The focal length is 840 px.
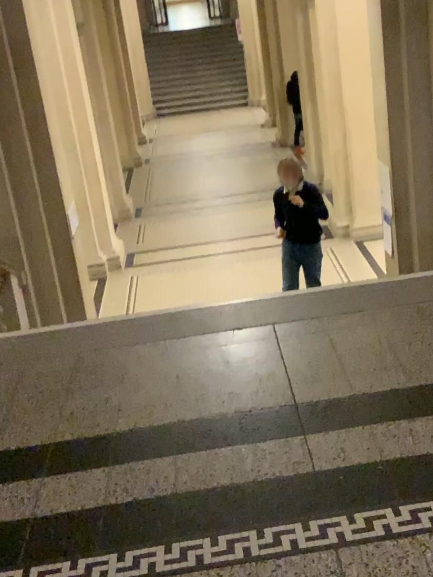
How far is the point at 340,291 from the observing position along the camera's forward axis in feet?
11.9

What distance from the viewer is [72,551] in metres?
2.24

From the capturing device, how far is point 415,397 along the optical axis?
271cm

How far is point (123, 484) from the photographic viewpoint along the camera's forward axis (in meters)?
2.48

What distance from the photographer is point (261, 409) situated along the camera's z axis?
280 centimetres

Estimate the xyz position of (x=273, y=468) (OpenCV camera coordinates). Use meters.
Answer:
(0.17, 0.52, 2.47)

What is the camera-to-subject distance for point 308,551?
82.7 inches

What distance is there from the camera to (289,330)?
335cm

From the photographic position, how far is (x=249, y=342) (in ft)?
10.8

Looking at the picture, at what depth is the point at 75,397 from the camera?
10.1 ft
